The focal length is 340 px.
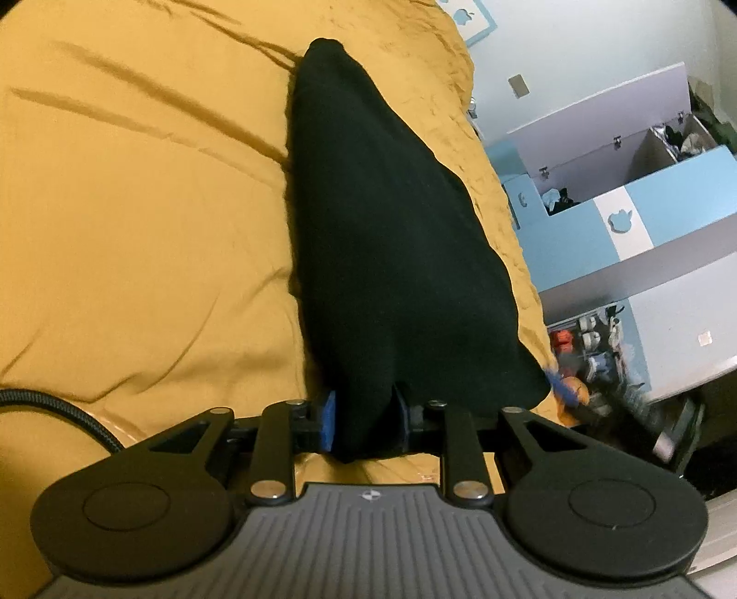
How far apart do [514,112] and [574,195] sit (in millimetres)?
664

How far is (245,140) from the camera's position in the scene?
0.189 metres

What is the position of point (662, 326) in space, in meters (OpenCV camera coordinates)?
(1.670, 0.112, 1.485)

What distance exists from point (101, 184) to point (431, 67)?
1281 millimetres

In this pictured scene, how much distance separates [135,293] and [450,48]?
5.125ft

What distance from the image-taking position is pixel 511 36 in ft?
4.192

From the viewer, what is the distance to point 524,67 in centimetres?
144.7

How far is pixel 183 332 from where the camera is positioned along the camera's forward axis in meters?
0.130

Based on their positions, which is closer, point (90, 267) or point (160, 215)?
point (90, 267)

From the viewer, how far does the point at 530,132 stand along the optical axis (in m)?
1.526

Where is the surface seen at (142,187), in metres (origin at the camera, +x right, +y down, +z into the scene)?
(-0.107, -0.055, 0.128)

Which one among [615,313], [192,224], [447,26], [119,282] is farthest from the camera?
[615,313]

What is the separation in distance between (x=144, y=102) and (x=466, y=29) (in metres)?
1.796

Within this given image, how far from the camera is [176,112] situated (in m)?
0.149

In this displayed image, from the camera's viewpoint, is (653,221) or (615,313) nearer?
(653,221)

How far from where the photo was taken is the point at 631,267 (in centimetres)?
138.1

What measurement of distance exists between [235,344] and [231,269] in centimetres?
3.7

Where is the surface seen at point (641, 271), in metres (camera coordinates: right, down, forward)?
(1.401, -0.187, 1.405)

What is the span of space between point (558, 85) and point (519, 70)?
27.4cm

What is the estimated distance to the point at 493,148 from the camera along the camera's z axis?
77.68 inches

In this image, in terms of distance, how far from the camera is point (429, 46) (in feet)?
3.453

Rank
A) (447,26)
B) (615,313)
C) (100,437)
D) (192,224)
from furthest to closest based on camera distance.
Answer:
(615,313) > (447,26) > (192,224) > (100,437)
